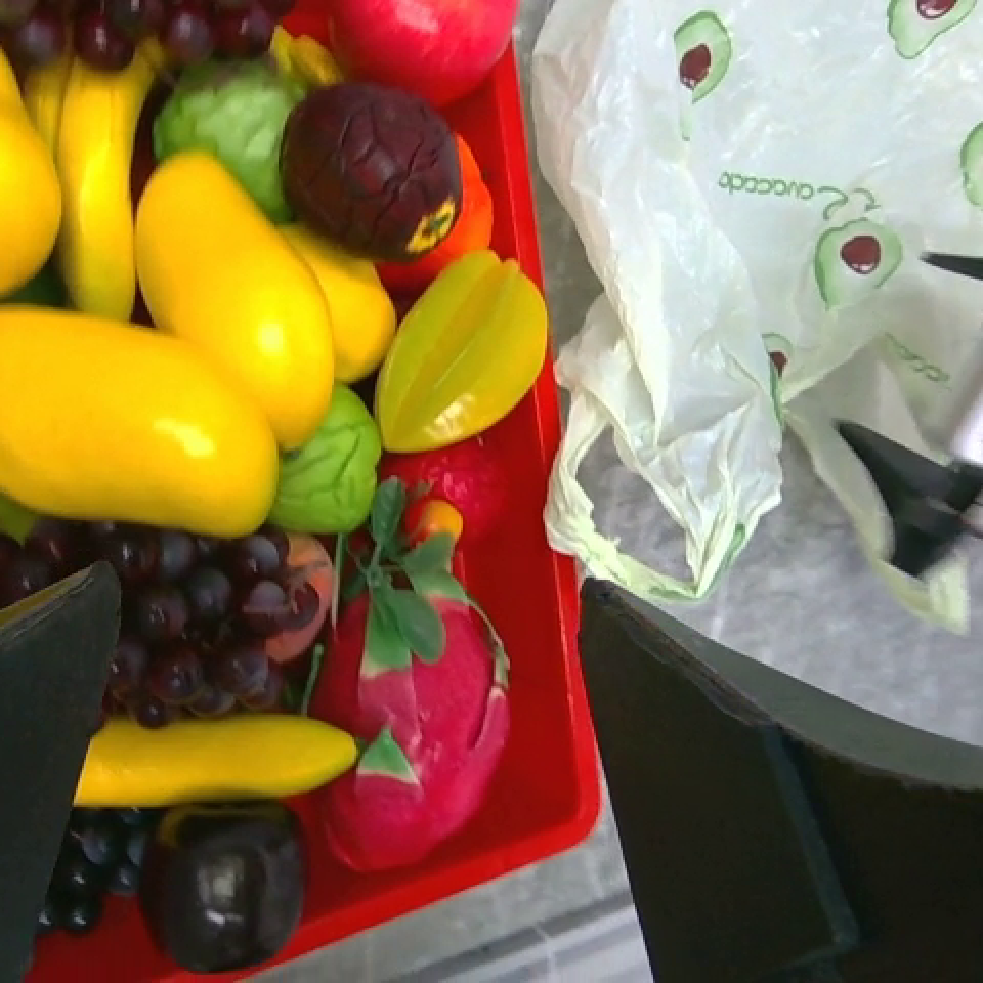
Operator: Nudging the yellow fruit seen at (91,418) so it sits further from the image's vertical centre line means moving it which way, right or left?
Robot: Left.
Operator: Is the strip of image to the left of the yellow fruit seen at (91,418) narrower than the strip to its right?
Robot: Yes.
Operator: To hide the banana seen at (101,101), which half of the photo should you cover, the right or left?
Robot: Left.
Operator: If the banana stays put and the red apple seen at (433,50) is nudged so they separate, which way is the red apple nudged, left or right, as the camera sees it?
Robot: Right.
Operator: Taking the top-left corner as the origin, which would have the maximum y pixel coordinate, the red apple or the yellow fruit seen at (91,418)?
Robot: The yellow fruit.
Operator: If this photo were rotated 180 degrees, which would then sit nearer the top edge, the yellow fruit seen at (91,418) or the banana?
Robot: The yellow fruit.
